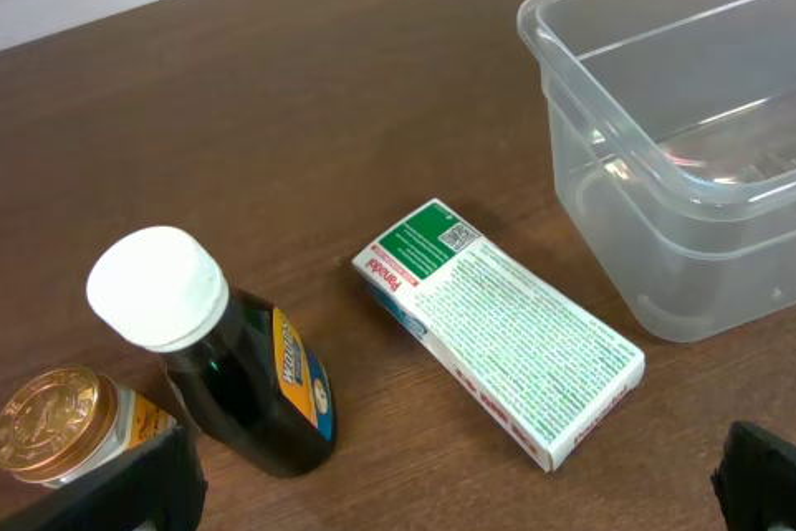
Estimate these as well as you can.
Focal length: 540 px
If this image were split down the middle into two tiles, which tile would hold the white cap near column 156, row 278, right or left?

Left.

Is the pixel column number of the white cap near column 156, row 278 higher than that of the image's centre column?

No.

